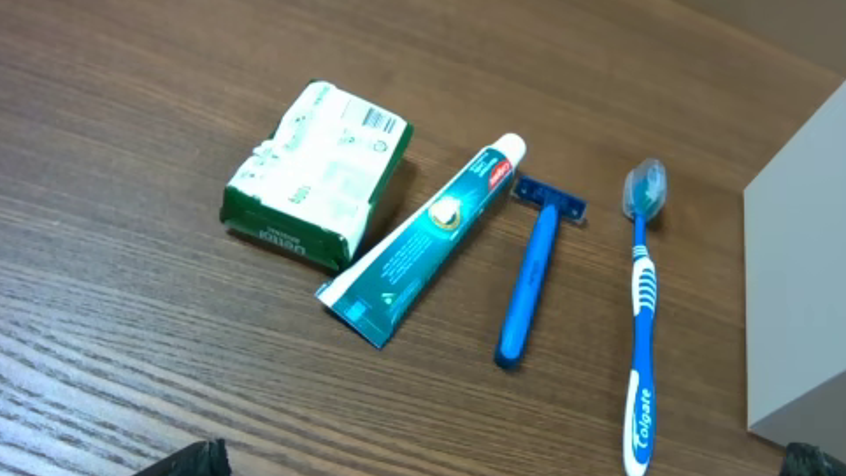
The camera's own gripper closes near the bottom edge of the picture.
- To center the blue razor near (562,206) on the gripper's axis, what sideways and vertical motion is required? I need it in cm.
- 3.0cm to the right; 3.4cm down.
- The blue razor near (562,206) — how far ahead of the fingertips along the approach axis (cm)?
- 22.4cm.
